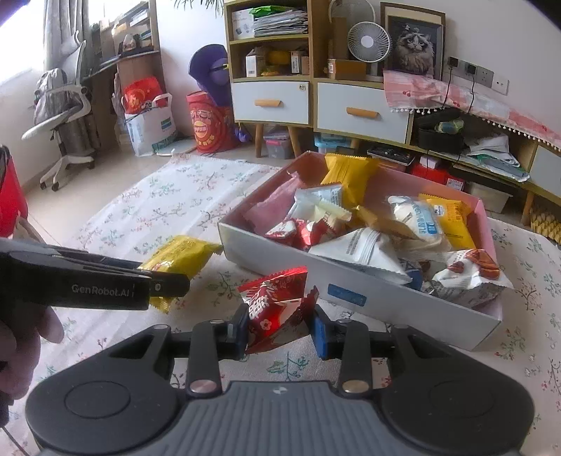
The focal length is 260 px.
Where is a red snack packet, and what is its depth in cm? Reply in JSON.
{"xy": [279, 306], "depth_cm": 12.4}
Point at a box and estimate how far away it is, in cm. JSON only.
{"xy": [343, 70], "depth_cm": 78.8}
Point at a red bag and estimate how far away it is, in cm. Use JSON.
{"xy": [141, 92], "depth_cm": 117.5}
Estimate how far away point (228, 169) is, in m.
0.425
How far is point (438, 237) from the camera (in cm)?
18.6
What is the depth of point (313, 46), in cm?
76.1
